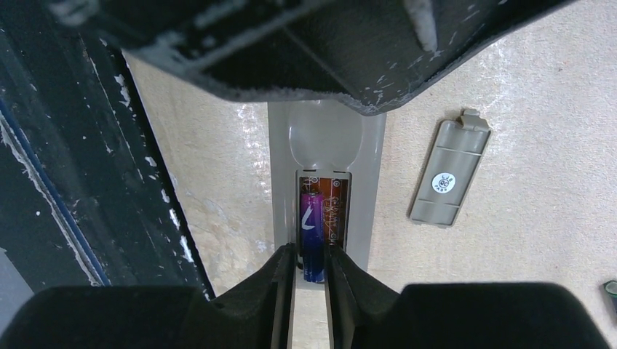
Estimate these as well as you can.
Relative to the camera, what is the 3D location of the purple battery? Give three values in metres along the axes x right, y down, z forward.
(-0.001, 0.009, 0.139)
